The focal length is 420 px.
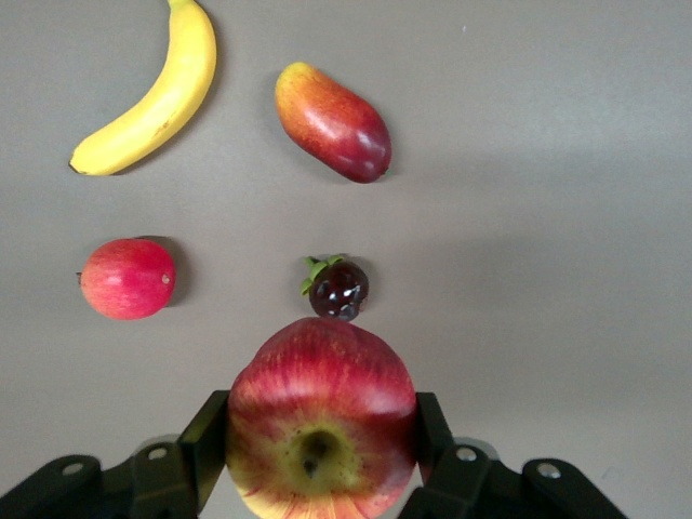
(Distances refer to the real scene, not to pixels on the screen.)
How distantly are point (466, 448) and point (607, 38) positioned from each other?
425 mm

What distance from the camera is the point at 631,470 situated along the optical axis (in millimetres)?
507

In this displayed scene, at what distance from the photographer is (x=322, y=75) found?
1.165 ft

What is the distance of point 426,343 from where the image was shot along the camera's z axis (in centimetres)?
45.8

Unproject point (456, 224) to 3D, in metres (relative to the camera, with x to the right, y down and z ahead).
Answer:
(0.109, -0.040, 0.425)

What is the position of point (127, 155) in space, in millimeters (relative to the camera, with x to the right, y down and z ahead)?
(-199, -97, 372)

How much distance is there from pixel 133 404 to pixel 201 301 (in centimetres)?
15.3

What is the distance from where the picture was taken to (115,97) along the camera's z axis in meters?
0.388

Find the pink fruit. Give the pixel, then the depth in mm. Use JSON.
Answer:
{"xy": [127, 278], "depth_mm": 364}

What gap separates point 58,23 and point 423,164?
0.354 metres

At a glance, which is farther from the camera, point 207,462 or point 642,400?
point 642,400

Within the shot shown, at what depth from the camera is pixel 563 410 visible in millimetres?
484

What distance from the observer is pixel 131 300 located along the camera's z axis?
14.64 inches

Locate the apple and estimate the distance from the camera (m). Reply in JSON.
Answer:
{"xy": [321, 421], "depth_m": 0.129}

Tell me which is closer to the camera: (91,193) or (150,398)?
(91,193)

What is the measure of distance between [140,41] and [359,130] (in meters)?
0.221

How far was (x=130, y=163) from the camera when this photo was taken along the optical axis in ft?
1.262

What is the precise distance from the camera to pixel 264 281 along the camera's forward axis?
1.432 ft

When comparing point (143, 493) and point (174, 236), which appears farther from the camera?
point (174, 236)
